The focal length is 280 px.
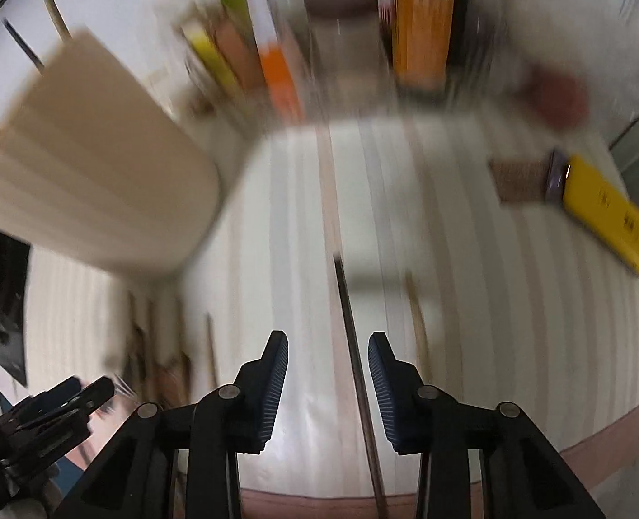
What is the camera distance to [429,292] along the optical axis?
0.19 metres

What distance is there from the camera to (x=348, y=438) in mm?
179

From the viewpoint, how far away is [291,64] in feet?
0.54

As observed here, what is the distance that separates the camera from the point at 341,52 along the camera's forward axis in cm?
17.2

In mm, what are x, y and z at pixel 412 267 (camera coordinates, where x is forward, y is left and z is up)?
(201, -69, -6)

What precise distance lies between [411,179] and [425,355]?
14.1cm

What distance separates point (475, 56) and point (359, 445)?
0.33m

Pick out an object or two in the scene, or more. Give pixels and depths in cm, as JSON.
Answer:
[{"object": "dark chopstick", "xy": [357, 386], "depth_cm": 18.8}]

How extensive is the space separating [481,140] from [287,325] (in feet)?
0.79

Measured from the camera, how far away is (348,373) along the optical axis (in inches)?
7.54

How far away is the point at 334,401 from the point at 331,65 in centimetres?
26.1

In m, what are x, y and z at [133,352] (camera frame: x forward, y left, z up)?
(0.233, 0.196, -0.095)

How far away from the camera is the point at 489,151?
210 mm

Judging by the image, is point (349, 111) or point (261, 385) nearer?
point (261, 385)

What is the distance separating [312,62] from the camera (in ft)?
0.58

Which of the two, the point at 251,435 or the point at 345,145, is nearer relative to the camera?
the point at 251,435

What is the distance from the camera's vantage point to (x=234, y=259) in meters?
0.23

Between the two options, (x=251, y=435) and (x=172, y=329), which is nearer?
(x=251, y=435)
